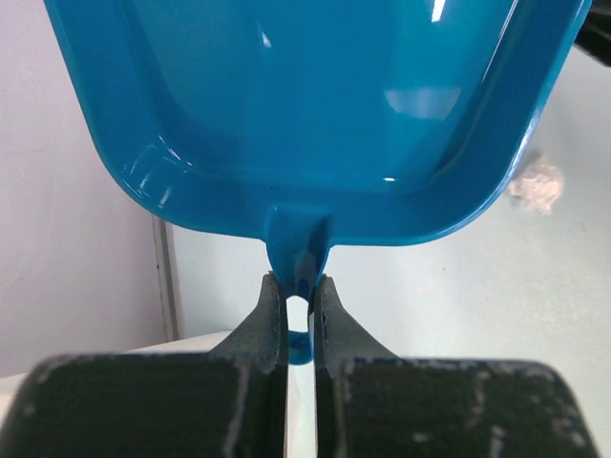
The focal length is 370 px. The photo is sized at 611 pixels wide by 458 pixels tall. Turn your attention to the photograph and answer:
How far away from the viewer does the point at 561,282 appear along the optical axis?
393 mm

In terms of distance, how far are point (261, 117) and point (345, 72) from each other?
3.2 centimetres

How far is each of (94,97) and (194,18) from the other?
38 mm

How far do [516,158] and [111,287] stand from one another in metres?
0.435

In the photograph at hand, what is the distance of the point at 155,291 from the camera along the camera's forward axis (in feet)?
1.600

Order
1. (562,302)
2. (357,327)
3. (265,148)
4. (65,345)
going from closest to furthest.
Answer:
(357,327) < (265,148) < (65,345) < (562,302)

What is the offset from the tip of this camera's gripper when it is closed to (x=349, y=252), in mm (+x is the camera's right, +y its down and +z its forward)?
(49, 4, 286)

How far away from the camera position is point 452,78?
0.354 ft

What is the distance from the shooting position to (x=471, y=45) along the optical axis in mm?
101

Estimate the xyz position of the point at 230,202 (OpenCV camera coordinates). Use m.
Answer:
(-0.027, -0.011, 0.127)

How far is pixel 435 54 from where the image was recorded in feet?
0.347

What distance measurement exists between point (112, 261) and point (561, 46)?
1.491 feet

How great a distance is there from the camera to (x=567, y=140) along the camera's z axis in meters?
0.403

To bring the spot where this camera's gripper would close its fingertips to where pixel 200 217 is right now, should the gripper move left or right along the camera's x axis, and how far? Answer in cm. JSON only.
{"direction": "left", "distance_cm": 3.4}

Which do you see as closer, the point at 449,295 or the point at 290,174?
the point at 290,174

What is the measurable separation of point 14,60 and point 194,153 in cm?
34.3

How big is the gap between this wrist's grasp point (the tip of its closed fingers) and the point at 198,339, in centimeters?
29.5

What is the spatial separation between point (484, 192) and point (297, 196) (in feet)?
0.194

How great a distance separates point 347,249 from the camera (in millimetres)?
436

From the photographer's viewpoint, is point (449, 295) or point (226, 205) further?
point (449, 295)

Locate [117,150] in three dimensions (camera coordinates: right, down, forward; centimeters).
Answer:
(-6.0, -2.6, 11.5)

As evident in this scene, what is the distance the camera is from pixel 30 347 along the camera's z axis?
1.019ft

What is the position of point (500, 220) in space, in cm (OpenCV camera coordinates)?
(21.3, -1.4, 40.9)

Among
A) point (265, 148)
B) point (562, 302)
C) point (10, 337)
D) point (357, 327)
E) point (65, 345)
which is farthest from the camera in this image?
point (562, 302)

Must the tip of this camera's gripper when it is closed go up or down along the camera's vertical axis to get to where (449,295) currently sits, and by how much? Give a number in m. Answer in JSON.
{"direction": "down", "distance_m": 0.051}

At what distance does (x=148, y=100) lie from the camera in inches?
4.91

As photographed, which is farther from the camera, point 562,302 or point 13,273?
point 562,302
